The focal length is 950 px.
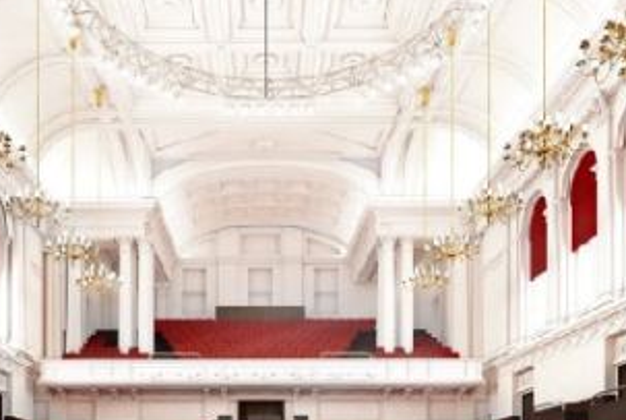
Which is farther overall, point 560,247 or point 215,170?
point 215,170

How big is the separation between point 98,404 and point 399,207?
31.0 feet

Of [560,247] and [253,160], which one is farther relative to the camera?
[253,160]

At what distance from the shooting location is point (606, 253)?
52.7 ft

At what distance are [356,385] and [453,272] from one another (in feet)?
14.6

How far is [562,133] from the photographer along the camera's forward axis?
11451 mm

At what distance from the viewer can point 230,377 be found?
76.6ft

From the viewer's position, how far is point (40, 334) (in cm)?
2380

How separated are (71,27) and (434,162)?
11.6 m

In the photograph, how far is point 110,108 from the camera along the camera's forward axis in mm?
22612

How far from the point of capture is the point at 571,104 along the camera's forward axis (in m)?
17.7

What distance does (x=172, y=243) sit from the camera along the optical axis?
3206 centimetres

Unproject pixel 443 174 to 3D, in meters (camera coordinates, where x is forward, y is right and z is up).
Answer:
(25.31, 3.42, 0.90)

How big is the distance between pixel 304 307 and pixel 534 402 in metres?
15.7

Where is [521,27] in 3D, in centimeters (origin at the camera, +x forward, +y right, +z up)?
(1776, 379, 328)

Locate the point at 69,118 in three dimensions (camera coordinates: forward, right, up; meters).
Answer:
(22.30, -5.74, 2.12)

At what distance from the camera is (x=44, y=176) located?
24.2 meters

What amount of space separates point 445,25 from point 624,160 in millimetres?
3883

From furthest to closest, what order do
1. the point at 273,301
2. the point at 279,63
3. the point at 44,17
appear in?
the point at 273,301 → the point at 279,63 → the point at 44,17

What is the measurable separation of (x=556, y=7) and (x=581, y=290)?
5164 mm

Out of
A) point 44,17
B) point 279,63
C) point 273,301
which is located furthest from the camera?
point 273,301

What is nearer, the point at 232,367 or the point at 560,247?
the point at 560,247

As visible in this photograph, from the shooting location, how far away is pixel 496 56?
19042mm
